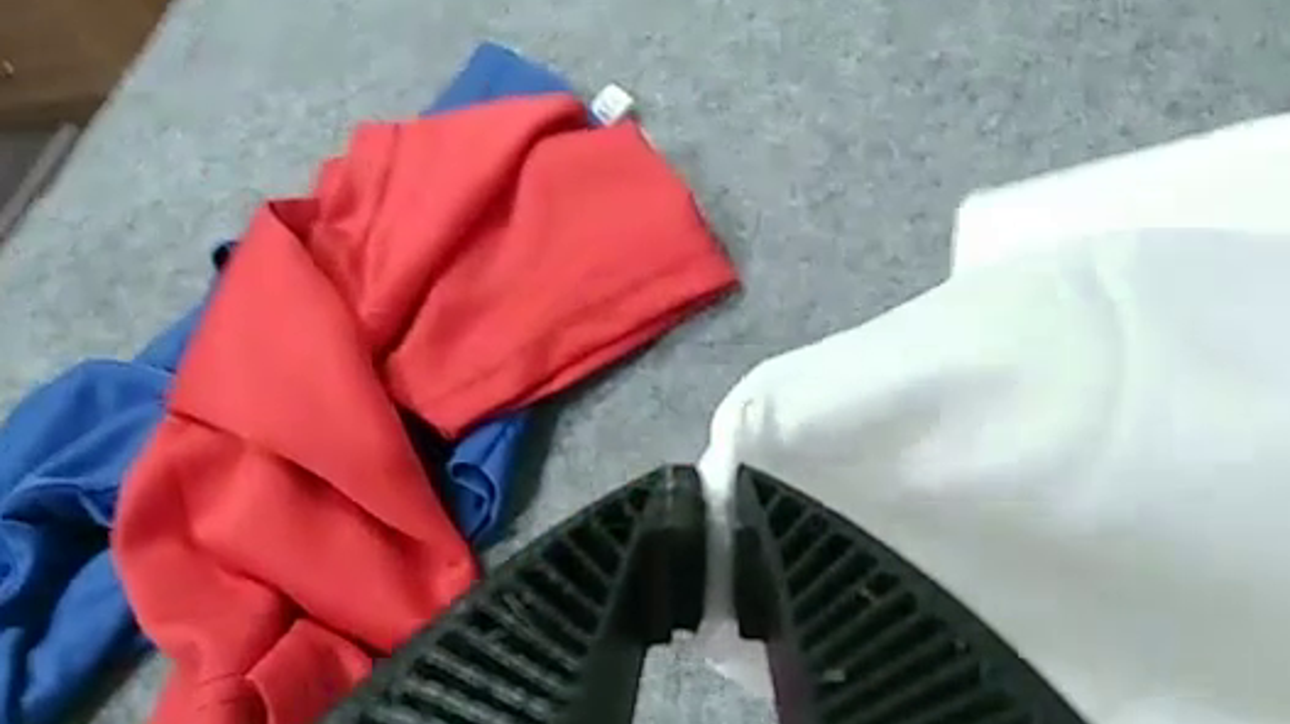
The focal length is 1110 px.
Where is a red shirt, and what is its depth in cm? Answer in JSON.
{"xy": [419, 282], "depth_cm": 33.6}
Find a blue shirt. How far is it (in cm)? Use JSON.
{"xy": [50, 576], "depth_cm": 34.4}
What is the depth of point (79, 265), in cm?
44.8
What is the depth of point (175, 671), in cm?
30.3
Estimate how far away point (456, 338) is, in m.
0.330
